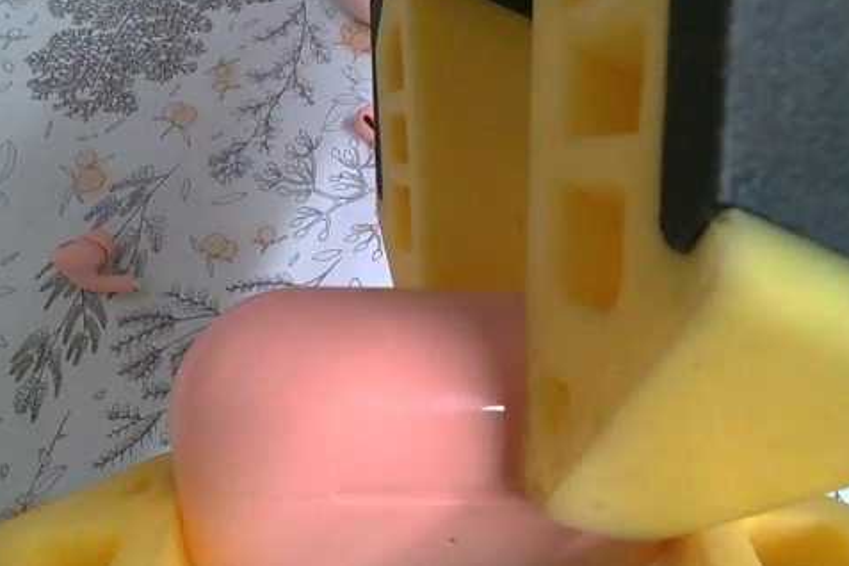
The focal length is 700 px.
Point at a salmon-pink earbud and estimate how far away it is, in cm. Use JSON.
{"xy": [80, 260], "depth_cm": 25.2}
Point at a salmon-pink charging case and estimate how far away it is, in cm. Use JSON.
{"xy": [346, 420], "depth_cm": 6.4}
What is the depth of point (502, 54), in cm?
9.8
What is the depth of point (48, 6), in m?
0.326
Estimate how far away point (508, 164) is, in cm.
9.9
